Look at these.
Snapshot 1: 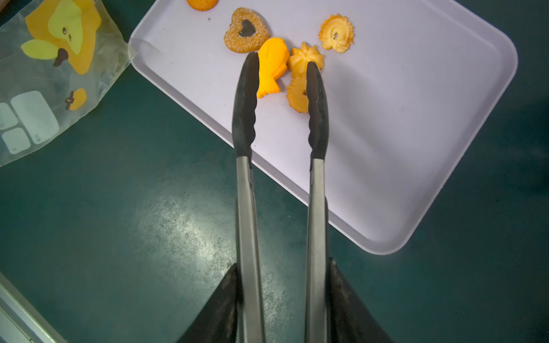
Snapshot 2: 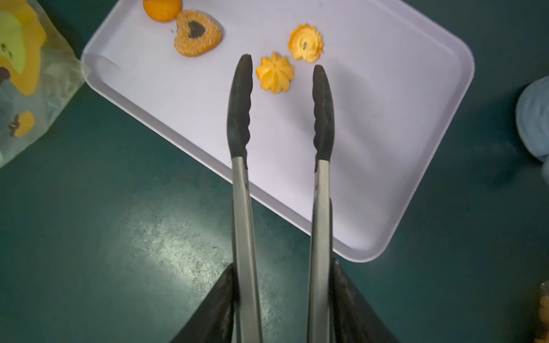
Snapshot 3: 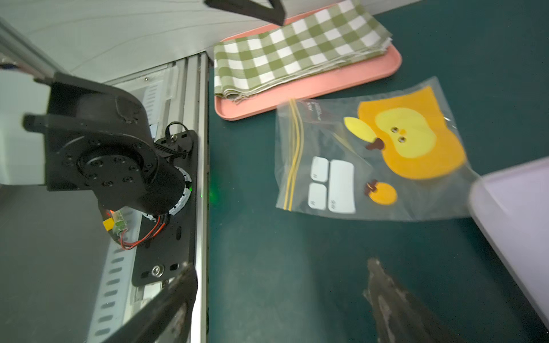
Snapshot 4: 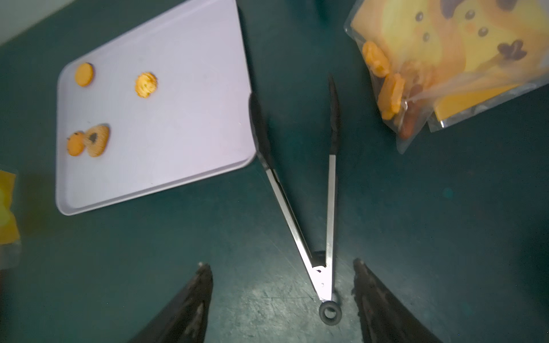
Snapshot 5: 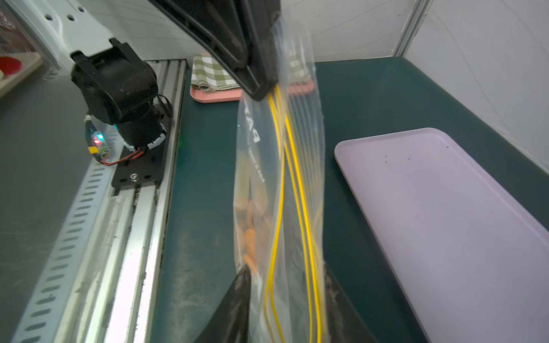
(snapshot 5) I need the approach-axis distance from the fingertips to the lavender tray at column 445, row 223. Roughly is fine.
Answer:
For the fingertips to be even with the lavender tray at column 445, row 223, the arm must advance 18 cm.
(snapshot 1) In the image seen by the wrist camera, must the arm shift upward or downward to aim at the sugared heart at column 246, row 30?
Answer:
To aim directly at the sugared heart at column 246, row 30, the end effector must shift, in its own camera frame, up.
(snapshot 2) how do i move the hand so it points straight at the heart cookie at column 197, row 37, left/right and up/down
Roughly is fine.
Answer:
Depth aside, aligning with the heart cookie at column 197, row 37 needs a move of 10 cm to the left and 11 cm up.
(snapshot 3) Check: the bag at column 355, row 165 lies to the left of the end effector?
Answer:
No
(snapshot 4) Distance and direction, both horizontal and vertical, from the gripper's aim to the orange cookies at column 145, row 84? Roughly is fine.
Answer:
You point straight at the orange cookies at column 145, row 84 after moving 24 cm to the left and 6 cm up.
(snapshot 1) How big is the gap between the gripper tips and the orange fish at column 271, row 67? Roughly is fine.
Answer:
Distance from the claw tips to the orange fish at column 271, row 67 is estimated at 20 cm.
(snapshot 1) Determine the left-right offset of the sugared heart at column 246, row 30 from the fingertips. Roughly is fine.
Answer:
The off-center distance of the sugared heart at column 246, row 30 from the gripper centerline is 4 cm to the left.
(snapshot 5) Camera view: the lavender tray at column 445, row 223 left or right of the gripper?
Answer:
Horizontally, the lavender tray at column 445, row 223 is offset from the gripper to the right.
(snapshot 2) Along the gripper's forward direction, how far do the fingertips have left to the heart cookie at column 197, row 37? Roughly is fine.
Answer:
For the fingertips to be even with the heart cookie at column 197, row 37, the arm must advance 20 cm.
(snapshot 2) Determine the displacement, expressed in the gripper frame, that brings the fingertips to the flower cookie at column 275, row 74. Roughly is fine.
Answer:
In the tool frame, the flower cookie at column 275, row 74 is offset from the fingertips by 1 cm to the left, 8 cm up and 18 cm forward.
